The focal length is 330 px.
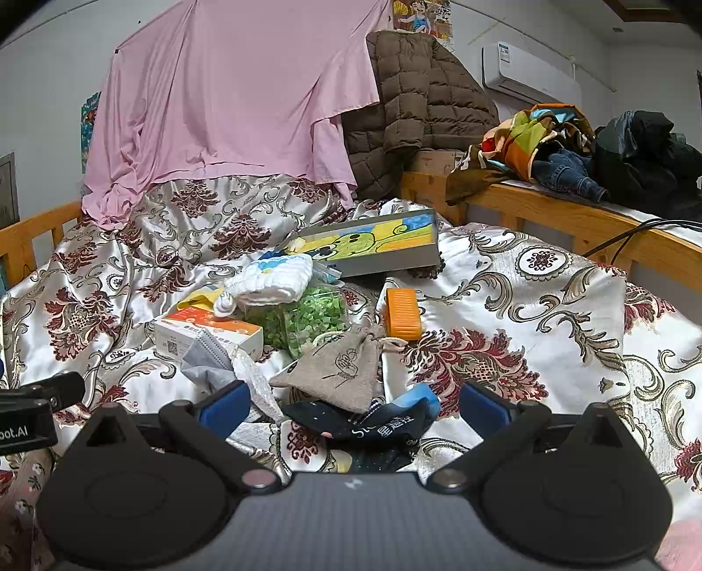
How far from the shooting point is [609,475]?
44mm

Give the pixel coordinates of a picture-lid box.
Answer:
[373, 246]

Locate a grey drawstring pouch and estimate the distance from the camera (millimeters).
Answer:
(338, 369), 314 millimeters

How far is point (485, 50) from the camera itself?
1.295 metres

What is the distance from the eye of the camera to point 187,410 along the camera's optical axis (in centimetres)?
8.6

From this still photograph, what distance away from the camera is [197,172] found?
0.933 meters

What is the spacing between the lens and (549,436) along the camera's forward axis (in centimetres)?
7.5

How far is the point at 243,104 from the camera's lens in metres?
1.077

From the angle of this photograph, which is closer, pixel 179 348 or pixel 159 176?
pixel 179 348

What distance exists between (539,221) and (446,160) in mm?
396

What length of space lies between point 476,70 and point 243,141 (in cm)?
132.7

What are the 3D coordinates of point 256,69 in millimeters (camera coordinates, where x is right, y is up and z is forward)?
(-409, 979, 1039)

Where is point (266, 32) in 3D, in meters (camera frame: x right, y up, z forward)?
(-0.379, 1.169, 0.984)

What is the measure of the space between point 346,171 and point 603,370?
0.962m

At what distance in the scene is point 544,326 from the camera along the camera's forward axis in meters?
0.330

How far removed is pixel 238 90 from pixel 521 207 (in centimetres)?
116.0

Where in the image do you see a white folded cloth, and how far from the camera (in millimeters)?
(272, 277), 390 millimeters

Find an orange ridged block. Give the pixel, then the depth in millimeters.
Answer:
(402,314), 416 millimeters

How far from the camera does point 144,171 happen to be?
3.266 feet

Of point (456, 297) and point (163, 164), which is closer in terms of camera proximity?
point (456, 297)

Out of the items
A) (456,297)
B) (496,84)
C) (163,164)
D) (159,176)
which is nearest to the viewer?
(456,297)

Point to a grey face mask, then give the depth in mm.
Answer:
(206, 360), 264 mm
